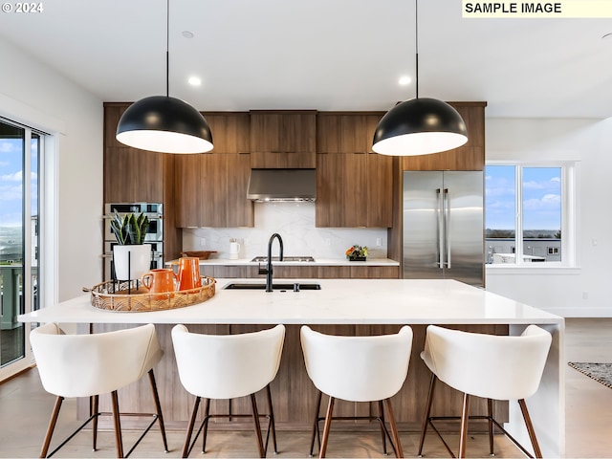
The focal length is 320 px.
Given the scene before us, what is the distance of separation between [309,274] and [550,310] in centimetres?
353

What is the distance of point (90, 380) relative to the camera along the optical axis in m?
1.40

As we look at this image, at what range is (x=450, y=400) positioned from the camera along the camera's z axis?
1.90 meters

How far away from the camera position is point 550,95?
11.8 ft

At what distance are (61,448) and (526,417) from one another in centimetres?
249

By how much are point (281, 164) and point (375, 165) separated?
1.18 metres

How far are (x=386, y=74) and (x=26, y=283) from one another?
3886 millimetres

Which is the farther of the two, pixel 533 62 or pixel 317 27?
pixel 533 62

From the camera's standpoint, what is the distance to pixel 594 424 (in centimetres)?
210

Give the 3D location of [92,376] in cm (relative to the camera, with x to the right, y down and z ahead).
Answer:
(-94, 65, 140)

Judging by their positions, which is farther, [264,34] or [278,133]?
[278,133]

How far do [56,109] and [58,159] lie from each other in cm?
48

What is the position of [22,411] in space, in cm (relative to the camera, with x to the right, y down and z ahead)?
(-198, 127, 221)

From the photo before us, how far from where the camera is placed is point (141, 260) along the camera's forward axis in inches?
70.2

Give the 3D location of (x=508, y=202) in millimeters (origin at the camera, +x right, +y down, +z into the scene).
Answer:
(2929, -395, 4602)

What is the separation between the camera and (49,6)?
216cm

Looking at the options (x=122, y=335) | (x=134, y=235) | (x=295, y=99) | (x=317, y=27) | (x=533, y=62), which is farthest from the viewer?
(x=295, y=99)

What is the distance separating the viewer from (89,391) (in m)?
1.41

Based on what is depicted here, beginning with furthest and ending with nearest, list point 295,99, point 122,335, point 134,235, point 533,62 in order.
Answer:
point 295,99 > point 533,62 > point 134,235 > point 122,335

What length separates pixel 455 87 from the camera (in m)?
3.34

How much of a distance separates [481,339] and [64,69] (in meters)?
4.01

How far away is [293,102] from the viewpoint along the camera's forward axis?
3719mm
